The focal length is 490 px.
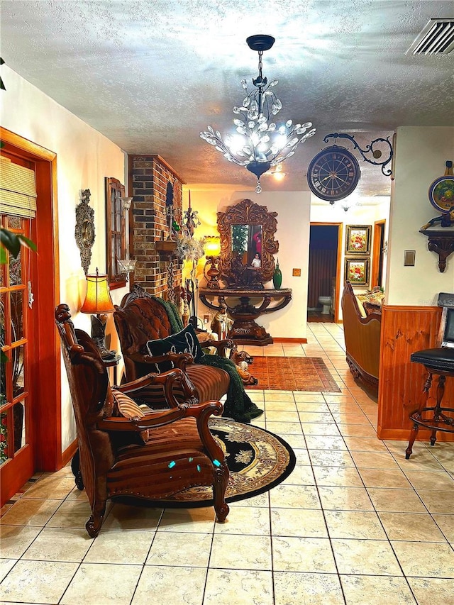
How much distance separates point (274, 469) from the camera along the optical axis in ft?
10.6

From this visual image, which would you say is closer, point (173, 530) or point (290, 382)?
point (173, 530)

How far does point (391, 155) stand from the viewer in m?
3.76

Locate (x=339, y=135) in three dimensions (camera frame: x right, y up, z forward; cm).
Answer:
(86, 128, 373)

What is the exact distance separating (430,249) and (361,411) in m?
1.61

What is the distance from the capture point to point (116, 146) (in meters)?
4.36

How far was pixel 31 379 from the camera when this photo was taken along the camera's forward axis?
3.09m

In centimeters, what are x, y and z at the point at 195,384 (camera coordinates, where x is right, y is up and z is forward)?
(-24, -61, 363)

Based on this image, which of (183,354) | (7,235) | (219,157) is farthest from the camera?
(219,157)

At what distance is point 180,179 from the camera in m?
6.35

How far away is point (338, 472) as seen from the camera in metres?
3.22

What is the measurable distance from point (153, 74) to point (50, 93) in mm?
742

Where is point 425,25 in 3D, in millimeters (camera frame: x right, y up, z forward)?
(784, 1090, 1923)

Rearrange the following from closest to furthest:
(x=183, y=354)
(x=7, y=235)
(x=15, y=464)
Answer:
(x=7, y=235)
(x=15, y=464)
(x=183, y=354)

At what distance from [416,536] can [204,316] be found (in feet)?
18.3

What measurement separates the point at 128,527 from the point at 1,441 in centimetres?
83

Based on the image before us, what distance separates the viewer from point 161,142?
4188 millimetres

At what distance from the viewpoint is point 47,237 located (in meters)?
3.03

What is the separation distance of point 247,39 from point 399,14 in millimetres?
609

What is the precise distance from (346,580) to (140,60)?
259 centimetres

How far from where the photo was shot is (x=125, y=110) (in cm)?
326

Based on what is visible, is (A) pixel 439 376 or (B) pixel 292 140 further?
(A) pixel 439 376
